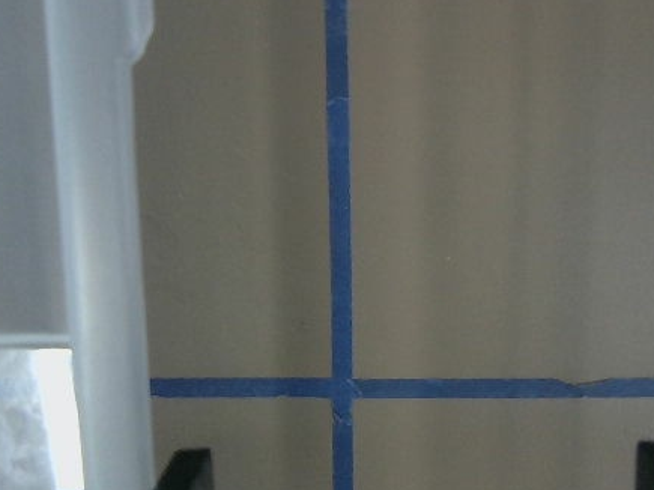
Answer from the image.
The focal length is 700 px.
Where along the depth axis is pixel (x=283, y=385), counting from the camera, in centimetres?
34.2 cm
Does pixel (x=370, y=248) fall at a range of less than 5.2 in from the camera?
no
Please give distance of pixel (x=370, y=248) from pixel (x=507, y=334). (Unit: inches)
3.0 in
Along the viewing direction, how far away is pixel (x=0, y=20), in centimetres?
31.0 cm
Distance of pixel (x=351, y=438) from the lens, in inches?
13.7 in
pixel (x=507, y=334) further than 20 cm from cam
yes
